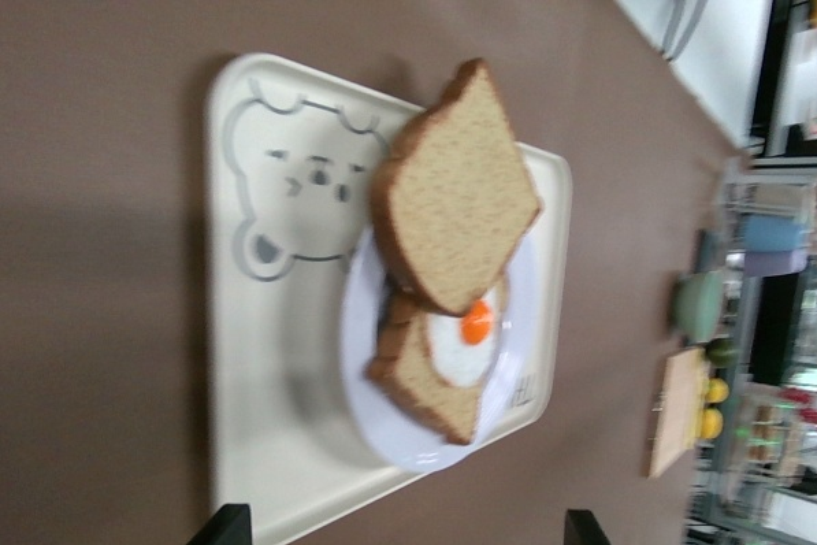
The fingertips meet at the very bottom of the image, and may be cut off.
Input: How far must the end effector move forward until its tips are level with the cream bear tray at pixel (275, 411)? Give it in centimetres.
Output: 14.3
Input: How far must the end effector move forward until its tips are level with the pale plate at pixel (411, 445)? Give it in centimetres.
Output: 19.7
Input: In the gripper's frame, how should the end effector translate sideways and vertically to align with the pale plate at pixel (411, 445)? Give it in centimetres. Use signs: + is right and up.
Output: [-1.1, -3.1]
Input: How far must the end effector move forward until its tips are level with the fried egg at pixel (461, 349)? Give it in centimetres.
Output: 20.6
